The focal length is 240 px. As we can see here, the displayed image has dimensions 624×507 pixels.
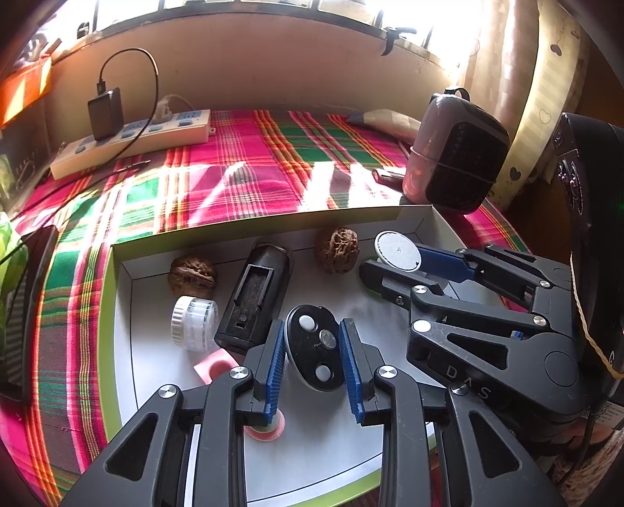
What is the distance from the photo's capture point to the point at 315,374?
0.336ft

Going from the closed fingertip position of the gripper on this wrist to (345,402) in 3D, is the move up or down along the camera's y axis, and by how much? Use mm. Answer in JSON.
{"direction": "down", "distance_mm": 39}

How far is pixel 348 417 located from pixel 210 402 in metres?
0.079

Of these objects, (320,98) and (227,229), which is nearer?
(227,229)

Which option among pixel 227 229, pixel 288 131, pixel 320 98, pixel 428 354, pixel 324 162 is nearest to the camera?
pixel 428 354

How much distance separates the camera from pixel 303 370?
0.100m

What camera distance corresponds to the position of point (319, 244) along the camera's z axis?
152 millimetres

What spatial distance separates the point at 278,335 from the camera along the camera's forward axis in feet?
0.341

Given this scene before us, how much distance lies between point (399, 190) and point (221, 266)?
0.212 metres

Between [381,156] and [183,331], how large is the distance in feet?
1.084

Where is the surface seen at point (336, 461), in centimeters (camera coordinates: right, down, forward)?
(1.2, 10.0, 9.2)

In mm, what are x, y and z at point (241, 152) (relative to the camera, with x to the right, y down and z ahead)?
(-81, -129, 247)

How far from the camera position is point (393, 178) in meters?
0.263

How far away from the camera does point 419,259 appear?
0.475ft

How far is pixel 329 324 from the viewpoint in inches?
4.79

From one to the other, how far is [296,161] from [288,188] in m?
0.060

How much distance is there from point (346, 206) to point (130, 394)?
0.721 ft

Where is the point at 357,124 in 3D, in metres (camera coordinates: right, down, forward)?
(0.083, -0.258, 0.381)

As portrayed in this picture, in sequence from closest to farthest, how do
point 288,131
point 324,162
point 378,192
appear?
point 378,192 < point 324,162 < point 288,131

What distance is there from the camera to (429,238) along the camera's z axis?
19.6 cm

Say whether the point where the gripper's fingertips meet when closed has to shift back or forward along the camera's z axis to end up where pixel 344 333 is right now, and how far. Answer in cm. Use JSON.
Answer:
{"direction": "back", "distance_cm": 2.5}

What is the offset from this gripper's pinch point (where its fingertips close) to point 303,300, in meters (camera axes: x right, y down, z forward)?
(-0.005, -0.013, 0.016)

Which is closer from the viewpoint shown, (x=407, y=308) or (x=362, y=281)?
(x=407, y=308)

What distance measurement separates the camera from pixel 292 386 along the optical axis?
0.114 meters

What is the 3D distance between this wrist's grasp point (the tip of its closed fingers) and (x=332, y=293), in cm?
3.2

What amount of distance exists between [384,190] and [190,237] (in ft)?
0.672

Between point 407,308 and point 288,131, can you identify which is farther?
point 288,131
